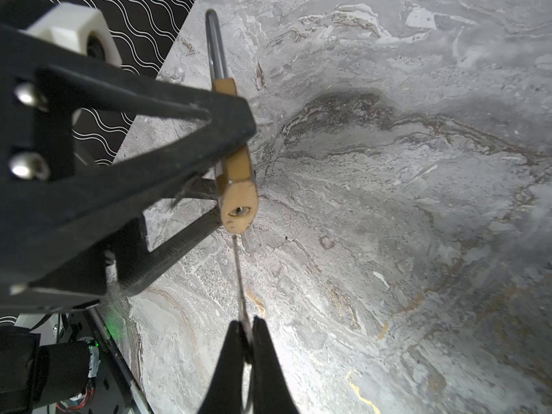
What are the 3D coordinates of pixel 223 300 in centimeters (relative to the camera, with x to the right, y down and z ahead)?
(-6.0, 9.7, 25.5)

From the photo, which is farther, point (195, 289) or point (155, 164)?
point (195, 289)

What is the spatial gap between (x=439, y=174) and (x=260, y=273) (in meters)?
0.18

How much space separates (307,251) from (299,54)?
0.24 meters

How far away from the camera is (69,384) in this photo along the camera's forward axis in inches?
10.39

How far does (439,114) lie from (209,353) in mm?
308

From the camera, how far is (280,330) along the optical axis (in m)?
0.22

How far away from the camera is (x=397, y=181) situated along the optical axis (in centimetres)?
21.8

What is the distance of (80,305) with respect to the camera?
8.7 centimetres

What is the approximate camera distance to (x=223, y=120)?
0.244ft

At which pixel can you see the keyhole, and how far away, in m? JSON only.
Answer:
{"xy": [240, 212], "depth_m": 0.096}

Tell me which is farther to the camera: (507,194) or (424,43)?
(424,43)

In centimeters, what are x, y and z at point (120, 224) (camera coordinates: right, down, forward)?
(-4.4, 0.5, 6.1)

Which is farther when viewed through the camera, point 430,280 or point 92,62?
point 430,280

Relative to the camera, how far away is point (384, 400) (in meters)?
0.18

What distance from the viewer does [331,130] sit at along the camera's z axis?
0.26m

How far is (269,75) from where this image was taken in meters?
0.32

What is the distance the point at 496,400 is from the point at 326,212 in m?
0.15

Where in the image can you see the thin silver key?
(238, 276)
